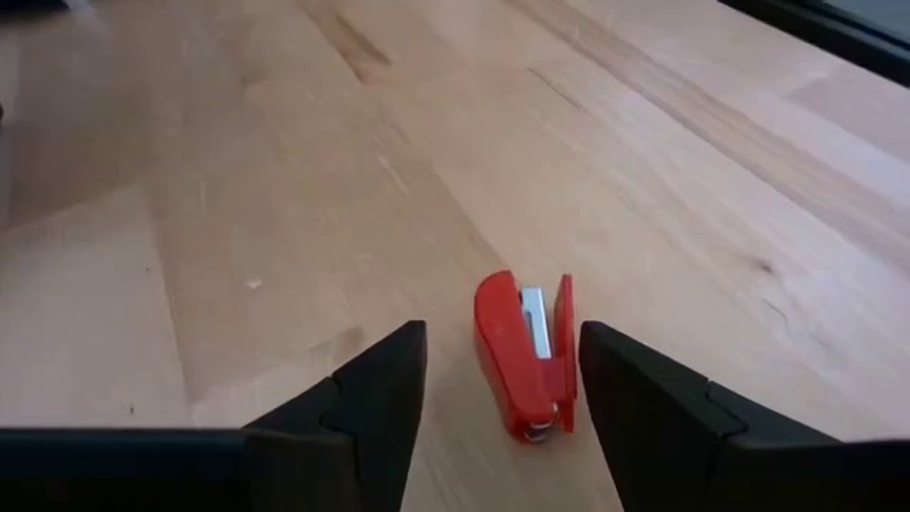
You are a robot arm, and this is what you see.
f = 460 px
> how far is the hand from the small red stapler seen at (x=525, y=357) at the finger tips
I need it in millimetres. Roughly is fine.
around 7 millimetres
